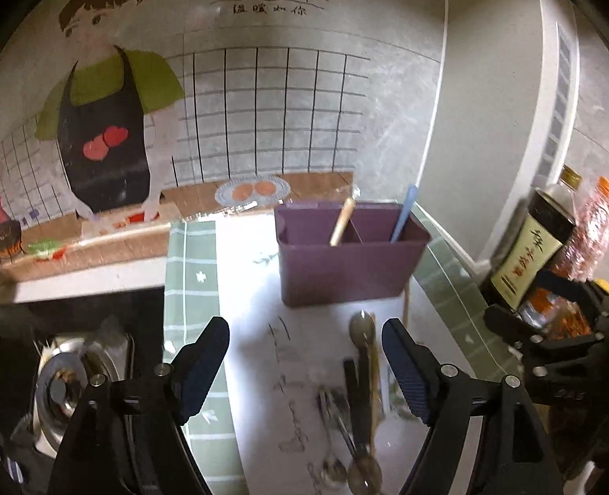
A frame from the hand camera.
Is the surface at [488, 285] more distant from the camera than 7 inches? Reply YES or NO.
Answer:
YES
From where the camera stands, is the surface at [498, 188] or the surface at [121, 111] closer? Reply in plain English.
Answer:
Between the surface at [121, 111] and the surface at [498, 188], the nearer to the camera turns out to be the surface at [121, 111].
How far is the surface at [488, 285] away from the surface at [209, 259]? Reply in plain English.
Answer:
Measured in 3D, the distance from the surface at [488, 285] to the surface at [209, 259] is 17.4 inches.
